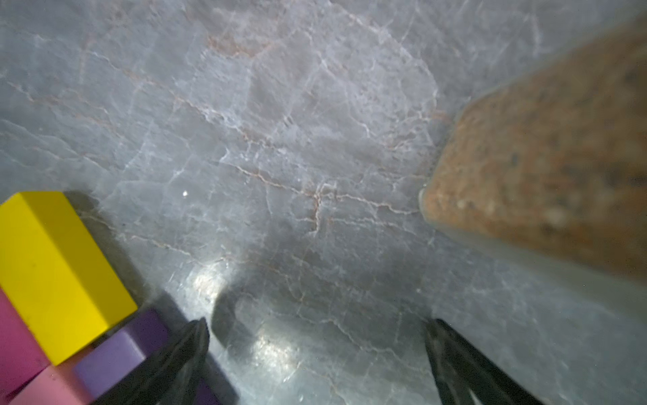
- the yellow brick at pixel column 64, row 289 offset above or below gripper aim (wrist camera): up 0.020 meters
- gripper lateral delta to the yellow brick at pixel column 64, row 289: left 0.099 meters
